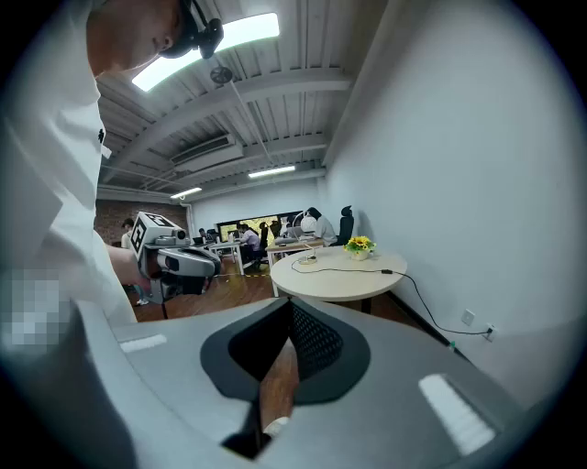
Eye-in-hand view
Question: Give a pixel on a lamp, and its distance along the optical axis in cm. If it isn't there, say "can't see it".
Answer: (304, 257), 116cm

